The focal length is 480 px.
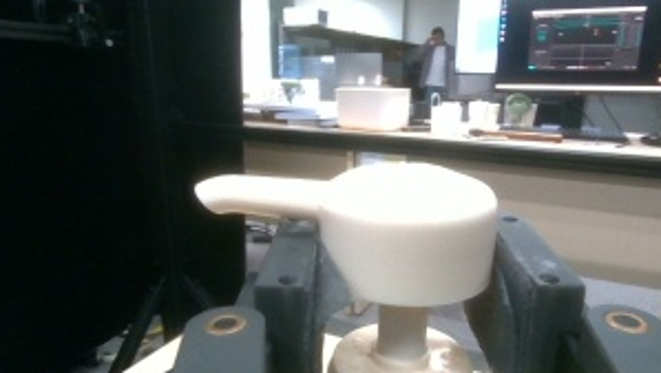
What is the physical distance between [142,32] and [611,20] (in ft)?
4.927

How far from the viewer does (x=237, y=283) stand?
152.7cm

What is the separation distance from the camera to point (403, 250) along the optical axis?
0.076 metres

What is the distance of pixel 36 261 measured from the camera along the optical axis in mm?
1325

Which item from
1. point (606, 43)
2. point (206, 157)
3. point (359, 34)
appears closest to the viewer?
point (206, 157)

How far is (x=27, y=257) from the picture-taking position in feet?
4.285

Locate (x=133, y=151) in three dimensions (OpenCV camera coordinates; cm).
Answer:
(-59.7, -10.6, 150.1)

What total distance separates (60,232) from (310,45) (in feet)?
13.821

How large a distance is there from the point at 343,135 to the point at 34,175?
80.6 cm

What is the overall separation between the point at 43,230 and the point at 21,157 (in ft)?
0.686

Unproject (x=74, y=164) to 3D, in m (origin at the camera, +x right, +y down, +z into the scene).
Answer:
(-0.703, -0.059, 1.358)

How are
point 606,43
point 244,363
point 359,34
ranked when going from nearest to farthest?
1. point 244,363
2. point 606,43
3. point 359,34

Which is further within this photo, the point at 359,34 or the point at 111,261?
the point at 359,34

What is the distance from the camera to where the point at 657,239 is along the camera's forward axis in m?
1.378

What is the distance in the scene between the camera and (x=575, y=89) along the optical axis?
1.718 metres

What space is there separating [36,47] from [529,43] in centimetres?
154.7

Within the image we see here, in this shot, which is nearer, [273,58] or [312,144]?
[312,144]

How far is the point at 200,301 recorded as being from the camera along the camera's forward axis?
5.062ft

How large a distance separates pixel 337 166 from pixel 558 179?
2.523 ft

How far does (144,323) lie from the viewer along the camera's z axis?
148.8 cm

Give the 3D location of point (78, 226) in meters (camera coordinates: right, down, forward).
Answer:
(-0.719, 0.115, 1.405)

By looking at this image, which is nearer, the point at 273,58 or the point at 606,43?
the point at 606,43

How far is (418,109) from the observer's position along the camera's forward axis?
1784 millimetres
